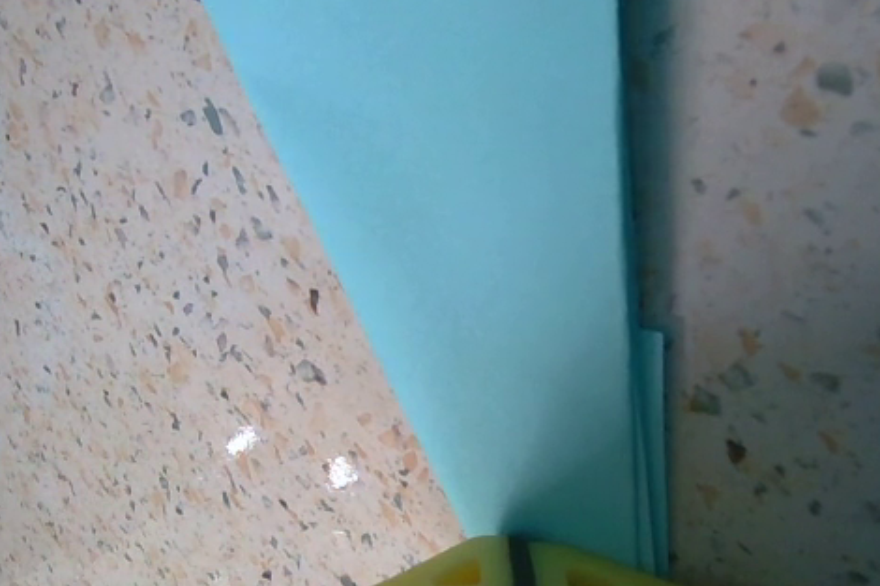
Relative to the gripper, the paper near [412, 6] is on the left.
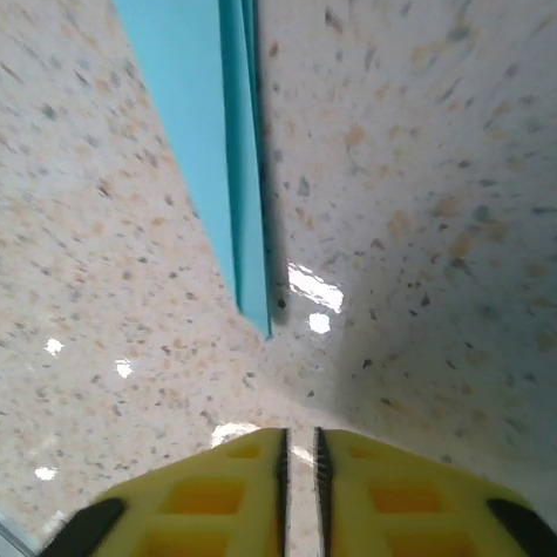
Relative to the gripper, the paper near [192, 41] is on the left.
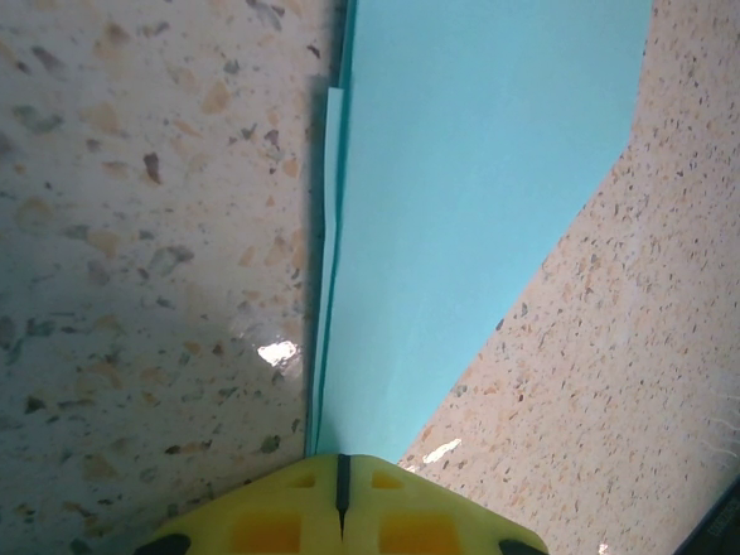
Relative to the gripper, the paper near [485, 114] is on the right.
